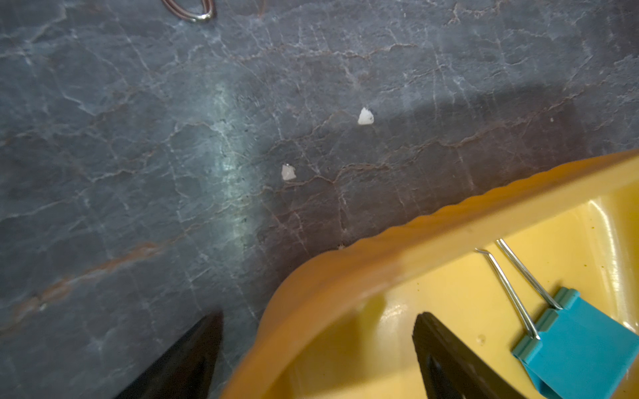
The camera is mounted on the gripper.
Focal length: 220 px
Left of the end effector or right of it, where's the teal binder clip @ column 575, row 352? right
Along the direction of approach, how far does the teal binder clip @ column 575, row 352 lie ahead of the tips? approx. 0.4 inches
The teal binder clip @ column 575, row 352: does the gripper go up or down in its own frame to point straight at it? down
